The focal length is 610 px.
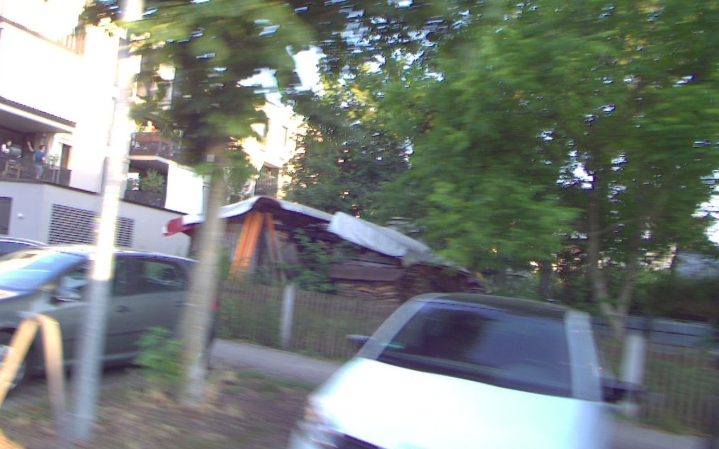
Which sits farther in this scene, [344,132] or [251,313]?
[251,313]

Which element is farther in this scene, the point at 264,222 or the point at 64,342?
the point at 264,222

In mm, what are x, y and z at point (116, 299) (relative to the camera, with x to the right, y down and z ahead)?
(-2691, 790, 6455)

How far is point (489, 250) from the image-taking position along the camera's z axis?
10.7 meters

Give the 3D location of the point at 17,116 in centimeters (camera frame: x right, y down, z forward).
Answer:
(-1340, -409, 2298)

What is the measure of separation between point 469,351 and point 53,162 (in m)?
26.4

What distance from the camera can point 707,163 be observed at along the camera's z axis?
8995 millimetres

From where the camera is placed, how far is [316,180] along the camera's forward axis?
20.6 meters

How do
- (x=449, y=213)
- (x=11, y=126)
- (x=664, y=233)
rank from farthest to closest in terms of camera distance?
(x=11, y=126) > (x=664, y=233) > (x=449, y=213)

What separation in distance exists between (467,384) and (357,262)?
10707mm

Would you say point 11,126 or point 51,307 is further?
point 11,126

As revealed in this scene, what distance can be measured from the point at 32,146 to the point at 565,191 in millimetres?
23320

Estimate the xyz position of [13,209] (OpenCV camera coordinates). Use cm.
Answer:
(-856, -38, 1431)

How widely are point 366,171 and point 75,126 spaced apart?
13.2 meters

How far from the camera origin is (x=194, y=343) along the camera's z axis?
17.3ft

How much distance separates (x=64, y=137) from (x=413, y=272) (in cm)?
2048

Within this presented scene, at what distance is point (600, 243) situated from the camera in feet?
44.6

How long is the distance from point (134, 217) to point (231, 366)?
389 inches

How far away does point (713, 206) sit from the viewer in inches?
436

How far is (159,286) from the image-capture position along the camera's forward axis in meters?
7.60

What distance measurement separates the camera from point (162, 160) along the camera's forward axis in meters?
30.3

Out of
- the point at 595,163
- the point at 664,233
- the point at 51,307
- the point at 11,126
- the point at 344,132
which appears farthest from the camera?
the point at 11,126

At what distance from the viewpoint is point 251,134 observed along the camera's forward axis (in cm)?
536
